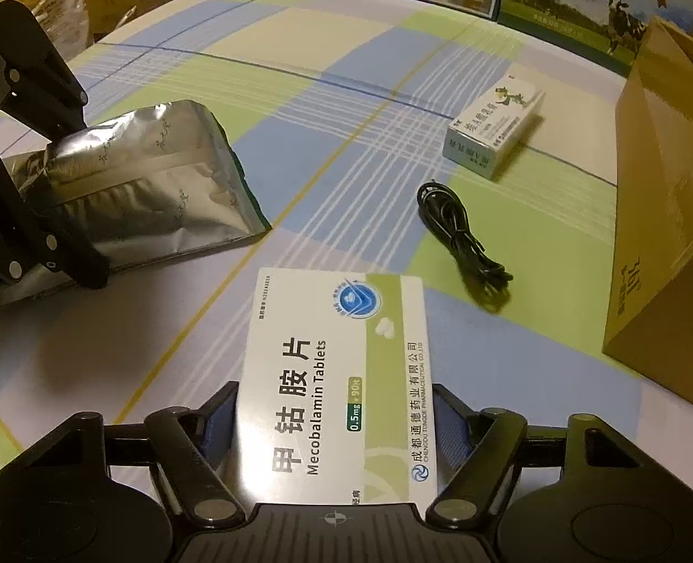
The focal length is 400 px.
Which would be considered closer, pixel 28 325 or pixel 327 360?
pixel 327 360

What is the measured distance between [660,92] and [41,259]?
0.381 metres

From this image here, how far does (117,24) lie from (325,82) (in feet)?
3.471

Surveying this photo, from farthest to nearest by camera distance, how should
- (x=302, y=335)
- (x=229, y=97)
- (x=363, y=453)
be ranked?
(x=229, y=97), (x=302, y=335), (x=363, y=453)

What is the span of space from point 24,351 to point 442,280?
0.224m

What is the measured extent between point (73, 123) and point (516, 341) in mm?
255

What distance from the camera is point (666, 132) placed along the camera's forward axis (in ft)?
0.590

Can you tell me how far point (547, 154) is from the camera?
289 millimetres

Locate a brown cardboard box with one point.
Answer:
[692,243]

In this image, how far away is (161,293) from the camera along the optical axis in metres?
0.191

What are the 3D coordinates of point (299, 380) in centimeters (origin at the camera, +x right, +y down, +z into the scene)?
(-1.5, 3.2, 12.9)

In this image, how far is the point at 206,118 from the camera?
0.640 feet

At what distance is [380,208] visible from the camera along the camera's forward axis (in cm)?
23.6

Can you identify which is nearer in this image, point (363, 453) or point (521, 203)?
point (363, 453)

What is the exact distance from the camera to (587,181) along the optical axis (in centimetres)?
27.4

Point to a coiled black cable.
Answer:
[462,243]

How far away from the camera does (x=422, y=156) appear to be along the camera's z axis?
271mm

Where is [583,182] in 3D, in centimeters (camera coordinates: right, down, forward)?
(18.2, -7.7, 27.2)

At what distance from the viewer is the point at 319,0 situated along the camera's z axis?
472mm
